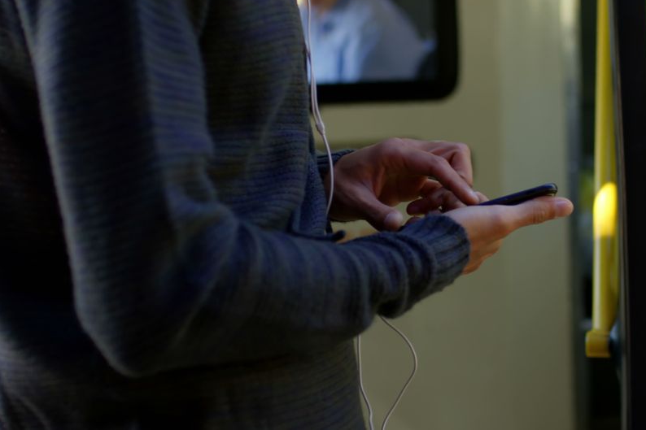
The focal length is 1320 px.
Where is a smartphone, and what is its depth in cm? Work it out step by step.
Pixel: (524, 195)
Edge pixels: (476, 206), (557, 187)
Size in pixels = √((557 - 476)² + (206 - 187)²) = 83 px
Real size ≈ 9.5 cm
Distance = focal length × real size / size in pixels = 1320 × 9.5 / 83 = 151.1 cm
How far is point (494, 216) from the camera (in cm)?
141.9
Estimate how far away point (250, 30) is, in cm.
129.0
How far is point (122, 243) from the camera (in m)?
1.150
